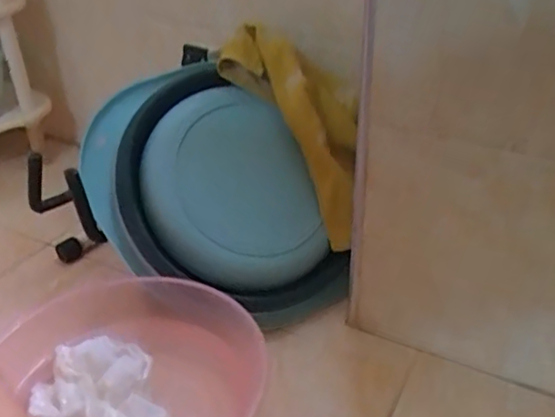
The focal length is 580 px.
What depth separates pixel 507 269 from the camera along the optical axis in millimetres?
603

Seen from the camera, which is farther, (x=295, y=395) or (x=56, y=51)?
(x=56, y=51)

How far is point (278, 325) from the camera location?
0.733m

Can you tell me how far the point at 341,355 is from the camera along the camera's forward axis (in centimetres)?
68.8

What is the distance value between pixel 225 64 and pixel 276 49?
2.70 inches

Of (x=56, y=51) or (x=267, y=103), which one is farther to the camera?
(x=56, y=51)

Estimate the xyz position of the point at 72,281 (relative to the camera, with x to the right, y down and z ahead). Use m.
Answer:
(-0.295, 0.105, 0.826)

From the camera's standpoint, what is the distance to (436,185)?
0.558 m

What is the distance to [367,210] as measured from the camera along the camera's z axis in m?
0.637

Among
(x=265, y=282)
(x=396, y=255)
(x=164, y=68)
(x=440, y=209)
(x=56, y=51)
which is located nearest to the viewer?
(x=440, y=209)

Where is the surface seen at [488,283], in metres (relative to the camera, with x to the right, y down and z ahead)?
(0.229, 0.082, 0.625)

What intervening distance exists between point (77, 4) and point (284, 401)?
74.5cm

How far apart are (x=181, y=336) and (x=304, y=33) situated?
0.476m

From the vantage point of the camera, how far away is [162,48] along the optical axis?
2.929 feet

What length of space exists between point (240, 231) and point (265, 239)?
0.033 metres

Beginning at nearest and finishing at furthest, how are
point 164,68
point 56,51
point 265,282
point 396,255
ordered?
point 396,255
point 265,282
point 164,68
point 56,51

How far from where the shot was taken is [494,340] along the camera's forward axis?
66.1cm

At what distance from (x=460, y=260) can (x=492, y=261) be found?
0.107 feet

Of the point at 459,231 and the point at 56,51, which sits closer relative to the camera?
the point at 459,231

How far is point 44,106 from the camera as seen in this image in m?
1.082

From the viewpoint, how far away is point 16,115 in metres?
1.052

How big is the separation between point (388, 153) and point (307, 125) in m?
0.187

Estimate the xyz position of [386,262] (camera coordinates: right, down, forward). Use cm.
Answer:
(12.6, 6.3, 66.7)
